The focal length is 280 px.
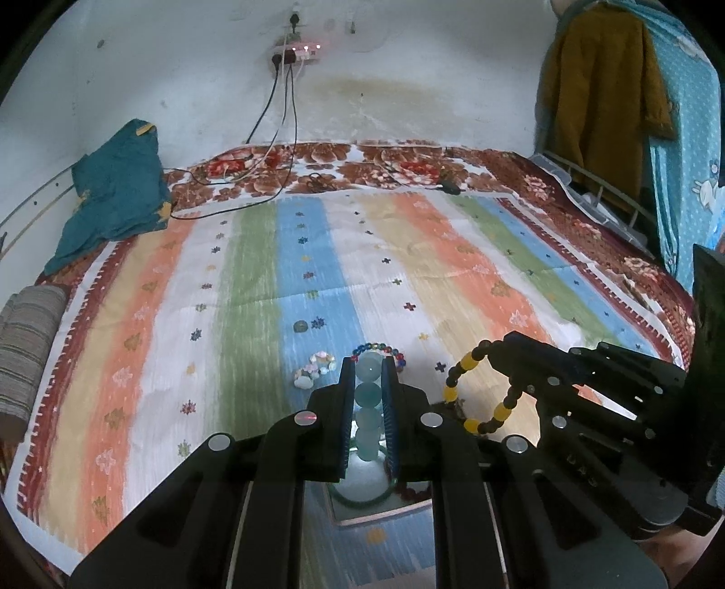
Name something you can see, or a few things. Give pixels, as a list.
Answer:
- pale blue bracelet [366, 394]
- multicoloured bracelet [385, 350]
- shell bracelet [313, 367]
- thin green ring [363, 496]

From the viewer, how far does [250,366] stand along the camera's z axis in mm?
330

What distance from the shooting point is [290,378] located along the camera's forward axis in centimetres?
32.7

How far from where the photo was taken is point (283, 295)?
0.438 m

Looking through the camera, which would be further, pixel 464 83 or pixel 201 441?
pixel 464 83

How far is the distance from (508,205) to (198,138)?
45.27 inches

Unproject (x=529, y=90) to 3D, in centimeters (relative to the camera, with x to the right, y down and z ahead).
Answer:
(77.0, -99.0, 87.2)

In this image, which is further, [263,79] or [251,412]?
[263,79]

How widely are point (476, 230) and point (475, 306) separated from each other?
29.8 centimetres

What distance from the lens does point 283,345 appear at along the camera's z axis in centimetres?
36.3

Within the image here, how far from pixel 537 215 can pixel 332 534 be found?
40.94 inches

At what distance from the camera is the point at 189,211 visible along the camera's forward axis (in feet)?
2.127

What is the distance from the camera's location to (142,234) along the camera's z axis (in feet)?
1.822

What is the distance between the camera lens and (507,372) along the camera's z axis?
5.56 inches

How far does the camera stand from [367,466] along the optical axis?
248 mm

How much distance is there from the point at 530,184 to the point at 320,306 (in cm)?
104.9

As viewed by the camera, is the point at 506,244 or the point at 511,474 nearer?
the point at 511,474

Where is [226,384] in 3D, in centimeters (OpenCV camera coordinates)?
(-17.5, 10.7, 30.3)
